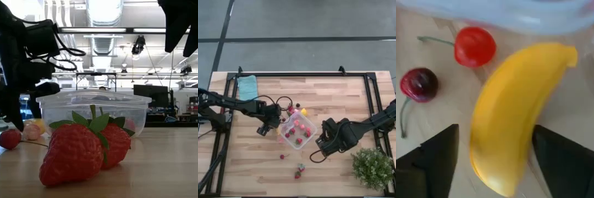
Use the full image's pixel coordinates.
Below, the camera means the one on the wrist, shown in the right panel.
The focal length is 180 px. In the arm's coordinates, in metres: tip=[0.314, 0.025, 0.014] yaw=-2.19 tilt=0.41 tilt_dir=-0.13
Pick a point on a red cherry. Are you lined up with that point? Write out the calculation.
Red cherry: at (474, 46)
Going straight down, the gripper lands at: (496, 131)
Gap right in the picture ≈ -0.011 m
Gap up in the picture ≈ 0.050 m
Picture right, in the arm's axes = (cos(yaw), sin(yaw)) = (cos(-2.19), sin(-2.19)) = (-0.580, -0.814)
Picture up, in the arm's axes = (-sin(yaw), cos(yaw)) = (0.814, -0.580)
Move = gap right × picture right + gap up × picture up = -0.011 × (-0.580, -0.814) + 0.050 × (0.814, -0.580) = (0.047, -0.020) m
Goal = tip + move = (0.314, 0.025) + (0.047, -0.020) = (0.361, 0.005) m
Distance to move = √(0.047² + (-0.020)²) = 0.051 m
Lined up (within 0.02 m)? 0.051 ≥ 0.02, so no
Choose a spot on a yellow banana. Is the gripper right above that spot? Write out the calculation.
Yellow banana: at (514, 112)
Going straight down, the gripper lands at: (496, 131)
Gap right in the picture ≈ 0.012 m
Gap up in the picture ≈ 0.013 m
Picture right, in the arm's axes = (cos(yaw), sin(yaw)) = (cos(-2.19), sin(-2.19)) = (-0.580, -0.814)
Picture up, in the arm's axes = (-sin(yaw), cos(yaw)) = (0.814, -0.580)
Move = gap right × picture right + gap up × picture up = 0.012 × (-0.580, -0.814) + 0.013 × (0.814, -0.580) = (0.004, -0.017) m
Goal = tip + move = (0.314, 0.025) + (0.004, -0.017) = (0.318, 0.008) m
Distance to move = √(0.004² + (-0.017)²) = 0.017 m
Lined up (within 0.02 m)? 0.017 < 0.02, so yes
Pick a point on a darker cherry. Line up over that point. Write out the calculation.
Darker cherry: at (419, 84)
Going straight down, the gripper lands at: (496, 131)
Gap right in the picture ≈ -0.045 m
Gap up in the picture ≈ 0.029 m
Picture right, in the arm's axes = (cos(yaw), sin(yaw)) = (cos(-2.19), sin(-2.19)) = (-0.580, -0.814)
Picture up, in the arm's axes = (-sin(yaw), cos(yaw)) = (0.814, -0.580)
Move = gap right × picture right + gap up × picture up = -0.045 × (-0.580, -0.814) + 0.029 × (0.814, -0.580) = (0.050, 0.020) m
Goal = tip + move = (0.314, 0.025) + (0.050, 0.020) = (0.364, 0.045) m
Distance to move = √(0.050² + 0.020²) = 0.054 m
Lined up already (within 0.02 m)? 0.054 ≥ 0.02, so no
